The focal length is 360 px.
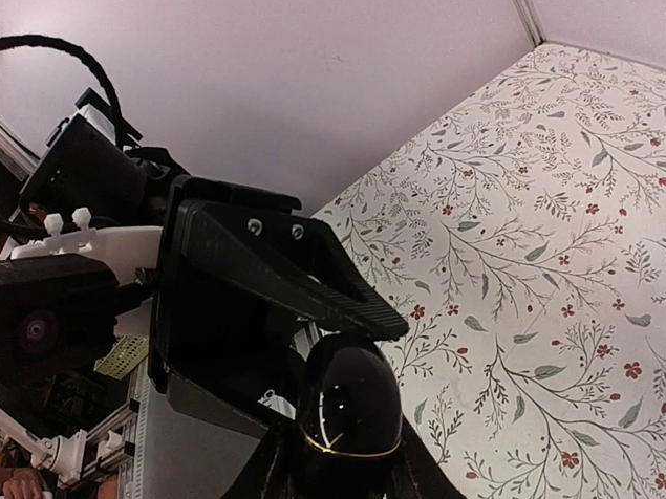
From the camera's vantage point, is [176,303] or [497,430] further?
[497,430]

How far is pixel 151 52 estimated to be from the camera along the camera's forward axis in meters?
0.52

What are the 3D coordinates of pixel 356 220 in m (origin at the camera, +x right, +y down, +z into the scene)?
(0.040, -0.050, 0.615)

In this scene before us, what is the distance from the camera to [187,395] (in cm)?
12.7

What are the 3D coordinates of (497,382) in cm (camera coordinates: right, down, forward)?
(16.0, 12.9, 30.8)

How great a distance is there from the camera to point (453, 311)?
0.39 metres

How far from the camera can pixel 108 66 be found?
20.02 inches

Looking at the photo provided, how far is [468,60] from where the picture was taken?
26.11 inches

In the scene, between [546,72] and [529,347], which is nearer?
[529,347]

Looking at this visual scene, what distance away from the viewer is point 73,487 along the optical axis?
62.6cm

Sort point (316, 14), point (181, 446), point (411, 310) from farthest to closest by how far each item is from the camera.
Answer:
1. point (316, 14)
2. point (181, 446)
3. point (411, 310)

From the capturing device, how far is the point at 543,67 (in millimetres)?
551

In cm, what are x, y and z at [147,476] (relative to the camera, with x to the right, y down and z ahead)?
(-35.1, 43.0, 52.0)

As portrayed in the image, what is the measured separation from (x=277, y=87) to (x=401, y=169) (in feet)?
0.91

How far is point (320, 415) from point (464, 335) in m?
0.33

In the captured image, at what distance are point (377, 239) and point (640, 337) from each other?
0.39 meters

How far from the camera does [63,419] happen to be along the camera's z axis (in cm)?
215.2

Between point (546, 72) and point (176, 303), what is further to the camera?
point (546, 72)

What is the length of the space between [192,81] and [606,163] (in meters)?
0.68

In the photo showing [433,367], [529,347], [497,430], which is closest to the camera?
[497,430]

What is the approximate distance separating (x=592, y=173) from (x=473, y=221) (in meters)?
0.18

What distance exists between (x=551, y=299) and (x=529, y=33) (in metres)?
0.68

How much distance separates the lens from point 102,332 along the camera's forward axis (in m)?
0.10
